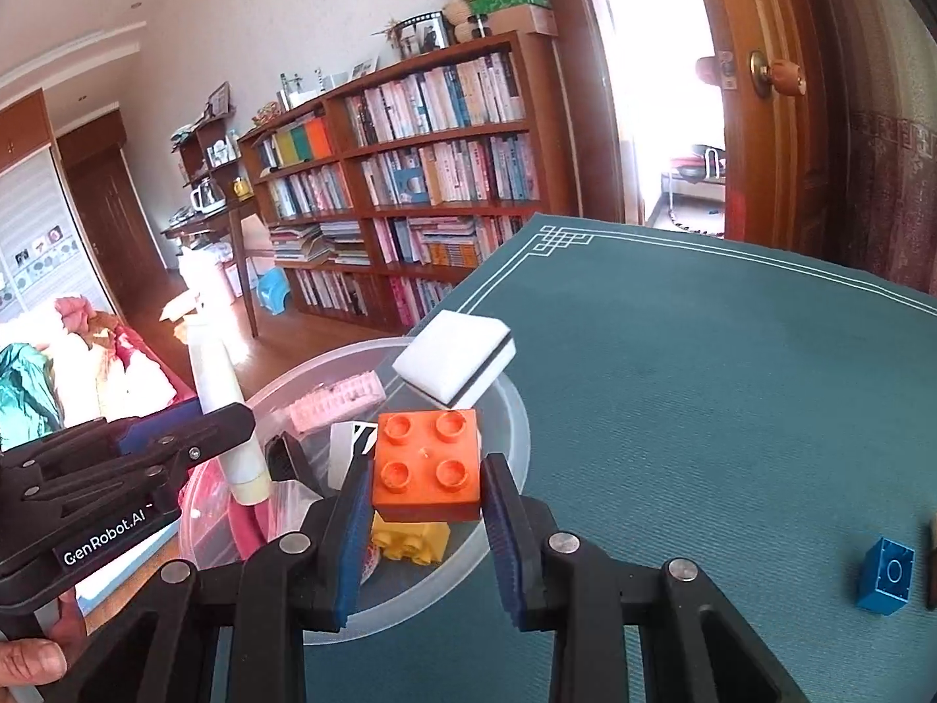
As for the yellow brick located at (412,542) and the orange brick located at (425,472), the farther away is the yellow brick.
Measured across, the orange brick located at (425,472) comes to 31 millimeters.
